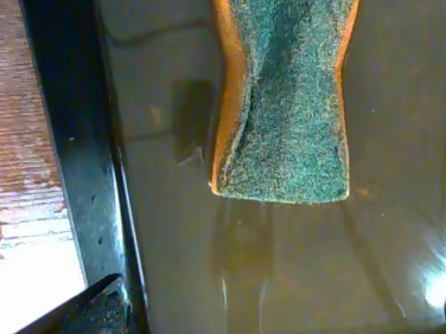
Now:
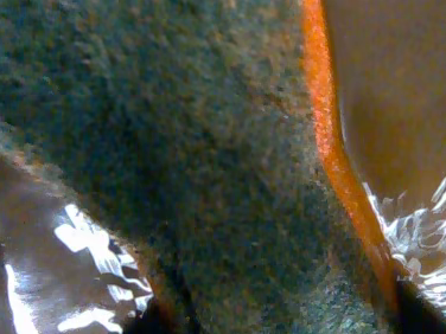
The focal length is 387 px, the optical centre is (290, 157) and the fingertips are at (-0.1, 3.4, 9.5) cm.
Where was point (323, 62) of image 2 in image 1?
[353, 18]
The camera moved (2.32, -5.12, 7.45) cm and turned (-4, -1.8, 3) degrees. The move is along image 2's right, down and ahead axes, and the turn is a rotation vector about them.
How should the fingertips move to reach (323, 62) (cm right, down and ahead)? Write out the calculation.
Same point in image 1: (353, 18)
Lens distortion: small
With the camera's turn undone = (353, 18) rotated by (4, 1.8, -3) degrees = (359, -18)
Shift in y = -18 - 62 = -80 px
Pixels from centre = -18 - 157 = -175 px
Depth = (focal length · move down - pixels from centre · move ahead) / shift = (387 · (-5.12) - (-175) · 7.45) / (-80) = (-1981.44 - (-1303.75)) / (-80) = -677.69 / (-80) = 8.5 cm
Right of the camera = (x - centre x) · depth / focal length = (323 - 290) · 8.5 / 387 = 0.7 cm
Down from the camera = (y - centre y) · depth / focal length = (62 - 157) · 8.5 / 387 = -2.1 cm
From the fingertips = (right, down, depth) - fingertips = (0.7, -2.1, 8.5) - (-0.1, 3.4, 9.5) = (0.8, -5.5, -1.0) cm
Is that point where the fingertips would close? no
